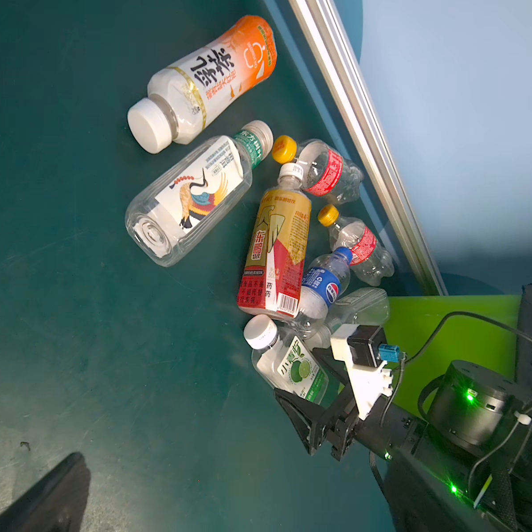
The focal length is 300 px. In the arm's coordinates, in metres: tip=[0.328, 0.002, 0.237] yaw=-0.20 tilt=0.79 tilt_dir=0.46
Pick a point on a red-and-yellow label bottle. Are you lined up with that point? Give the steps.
Red-and-yellow label bottle: pixel (277, 248)
Where the gripper would land if it went straight down: (78, 338)
Gap right in the picture ~ 0.189 m
Gap up in the picture ~ 0.080 m
Picture right, in the arm's axes = (cos(yaw), sin(yaw)) = (cos(-0.20), sin(-0.20)) = (0.980, -0.199)
Picture up, in the arm's axes = (-sin(yaw), cos(yaw)) = (0.199, 0.980)
Move = gap right * picture right + gap up * picture up = 0.189 * (0.980, -0.199) + 0.080 * (0.199, 0.980) = (0.201, 0.041) m
Target = tip + move = (0.328, 0.002) + (0.201, 0.041) = (0.529, 0.043) m
Length of the move = sqrt(0.201**2 + 0.041**2) = 0.205 m
Lined up (within 0.02 m)? 0.205 >= 0.02, so no
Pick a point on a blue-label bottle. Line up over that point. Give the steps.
Blue-label bottle: pixel (323, 285)
Where the gripper would land if it went straight down: (78, 338)
Gap right in the picture ~ 0.278 m
Gap up in the picture ~ 0.040 m
Picture right, in the arm's axes = (cos(yaw), sin(yaw)) = (cos(-0.20), sin(-0.20)) = (0.980, -0.199)
Picture up, in the arm's axes = (-sin(yaw), cos(yaw)) = (0.199, 0.980)
Move = gap right * picture right + gap up * picture up = 0.278 * (0.980, -0.199) + 0.040 * (0.199, 0.980) = (0.280, -0.016) m
Target = tip + move = (0.328, 0.002) + (0.280, -0.016) = (0.608, -0.014) m
Length of the move = sqrt(0.280**2 + (-0.016)**2) = 0.280 m
Lined up already (within 0.02 m)? 0.280 >= 0.02, so no
